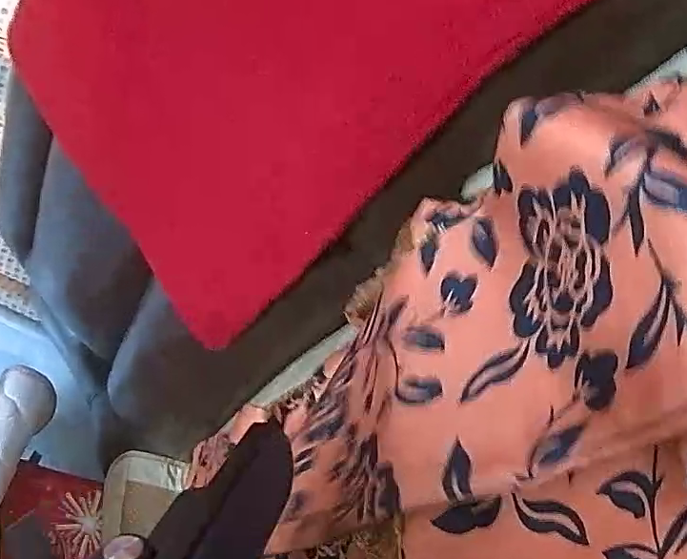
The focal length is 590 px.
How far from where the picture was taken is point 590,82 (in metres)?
0.31

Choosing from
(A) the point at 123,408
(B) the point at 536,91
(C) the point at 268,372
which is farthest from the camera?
(A) the point at 123,408

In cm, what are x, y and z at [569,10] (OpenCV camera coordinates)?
(12.4, -15.6, 29.2)

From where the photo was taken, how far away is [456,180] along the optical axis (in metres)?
0.40

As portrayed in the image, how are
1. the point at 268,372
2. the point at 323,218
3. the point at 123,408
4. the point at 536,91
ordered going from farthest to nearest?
1. the point at 123,408
2. the point at 268,372
3. the point at 323,218
4. the point at 536,91

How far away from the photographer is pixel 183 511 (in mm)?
88

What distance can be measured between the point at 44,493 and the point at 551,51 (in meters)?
1.08

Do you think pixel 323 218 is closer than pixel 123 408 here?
Yes

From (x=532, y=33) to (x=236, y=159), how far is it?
270 millimetres

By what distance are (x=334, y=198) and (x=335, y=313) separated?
13.0 cm

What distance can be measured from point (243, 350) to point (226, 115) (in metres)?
0.28

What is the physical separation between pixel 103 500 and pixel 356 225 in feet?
2.89

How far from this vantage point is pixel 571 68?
31.4 centimetres

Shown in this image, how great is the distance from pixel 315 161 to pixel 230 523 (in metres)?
0.38

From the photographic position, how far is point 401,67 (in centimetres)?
36.8

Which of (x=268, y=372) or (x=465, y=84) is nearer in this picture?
(x=465, y=84)

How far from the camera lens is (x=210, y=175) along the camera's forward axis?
51.4cm

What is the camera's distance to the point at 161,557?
77 millimetres

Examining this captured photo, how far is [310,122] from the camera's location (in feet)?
1.41

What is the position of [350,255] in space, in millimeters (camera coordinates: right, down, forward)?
(5, -20, 491)

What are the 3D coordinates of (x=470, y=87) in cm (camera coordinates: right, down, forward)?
(7.8, -12.2, 35.2)

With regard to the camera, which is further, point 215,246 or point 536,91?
point 215,246

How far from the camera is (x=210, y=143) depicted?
0.49m
